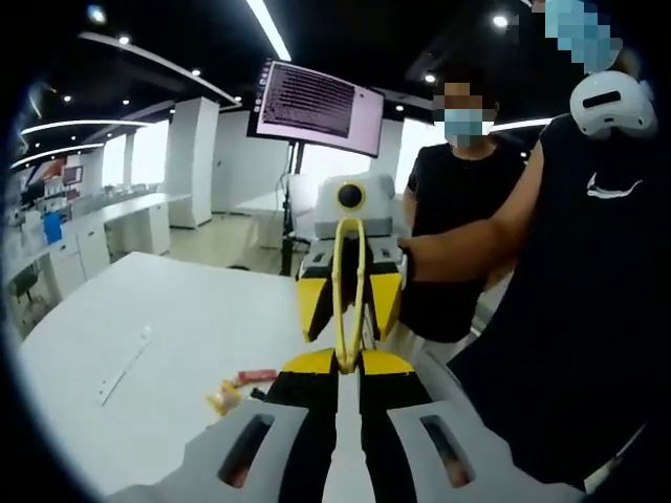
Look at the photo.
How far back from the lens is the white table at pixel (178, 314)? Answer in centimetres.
51.7 cm
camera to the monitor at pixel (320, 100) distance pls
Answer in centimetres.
73.6 cm
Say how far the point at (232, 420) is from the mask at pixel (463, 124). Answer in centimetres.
61.7 cm
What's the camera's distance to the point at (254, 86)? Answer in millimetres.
2983 mm
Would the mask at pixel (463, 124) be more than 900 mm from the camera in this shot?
no
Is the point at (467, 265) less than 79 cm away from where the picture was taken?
yes
